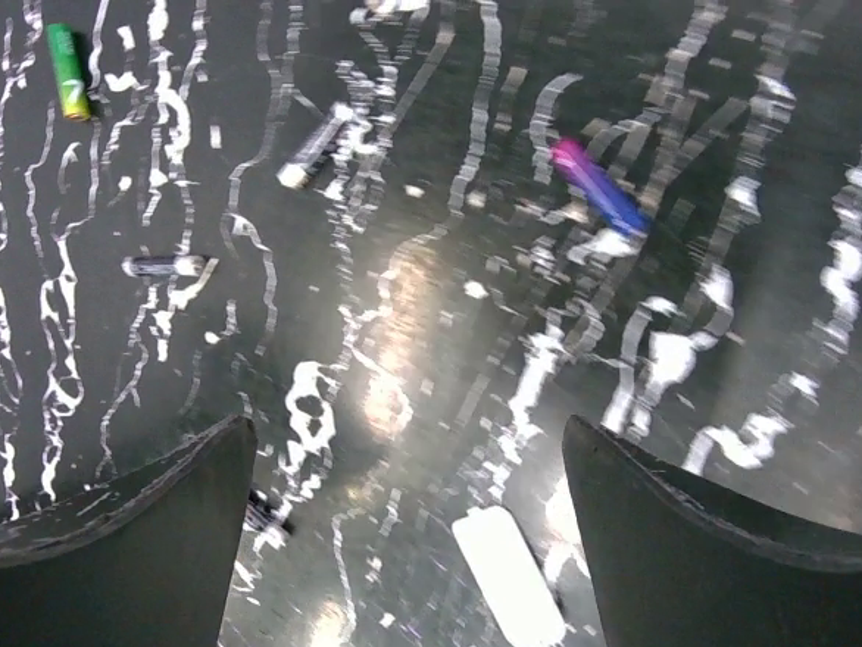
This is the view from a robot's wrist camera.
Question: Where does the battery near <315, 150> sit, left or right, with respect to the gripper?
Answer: left

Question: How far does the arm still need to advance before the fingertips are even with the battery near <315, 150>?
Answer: approximately 144 millimetres

